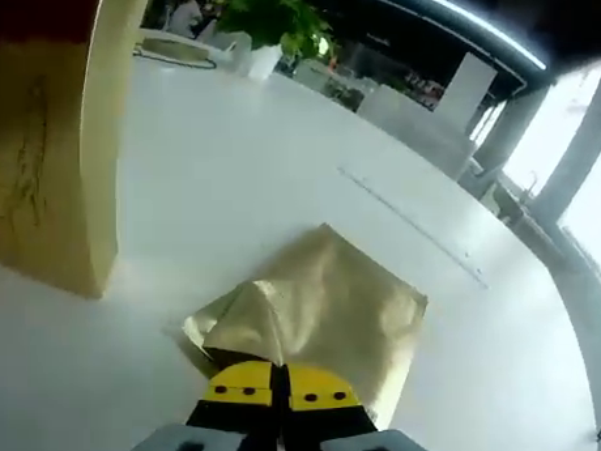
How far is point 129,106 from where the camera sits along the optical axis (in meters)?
0.30

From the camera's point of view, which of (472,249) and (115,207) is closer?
(115,207)

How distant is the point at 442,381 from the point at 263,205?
0.22 meters

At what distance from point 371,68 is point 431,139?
4.36 meters

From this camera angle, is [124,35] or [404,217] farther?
[404,217]

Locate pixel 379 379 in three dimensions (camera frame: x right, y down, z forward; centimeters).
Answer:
(4.5, 8.6, 13.4)

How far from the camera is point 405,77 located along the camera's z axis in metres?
4.16

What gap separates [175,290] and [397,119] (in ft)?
3.40

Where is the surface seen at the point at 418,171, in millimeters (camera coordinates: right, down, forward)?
(301, -136, 654)

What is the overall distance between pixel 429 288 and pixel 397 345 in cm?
12.6

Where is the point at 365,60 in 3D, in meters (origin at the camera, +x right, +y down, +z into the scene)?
(1.204, -3.006, 4.348)

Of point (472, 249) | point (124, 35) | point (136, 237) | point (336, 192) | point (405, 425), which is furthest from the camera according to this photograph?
point (472, 249)

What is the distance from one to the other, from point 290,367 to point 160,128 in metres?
0.30

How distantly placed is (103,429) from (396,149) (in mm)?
818

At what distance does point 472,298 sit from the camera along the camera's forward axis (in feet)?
0.94

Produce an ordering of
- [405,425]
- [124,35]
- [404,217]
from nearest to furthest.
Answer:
1. [124,35]
2. [405,425]
3. [404,217]

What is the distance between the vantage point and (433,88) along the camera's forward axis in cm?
399.1

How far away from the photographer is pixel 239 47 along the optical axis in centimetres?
66.5

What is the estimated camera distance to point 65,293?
0.11m

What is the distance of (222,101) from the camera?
0.45 m

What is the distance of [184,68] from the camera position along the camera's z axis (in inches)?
22.36

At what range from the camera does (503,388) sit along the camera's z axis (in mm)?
185

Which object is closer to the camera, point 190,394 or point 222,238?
point 190,394
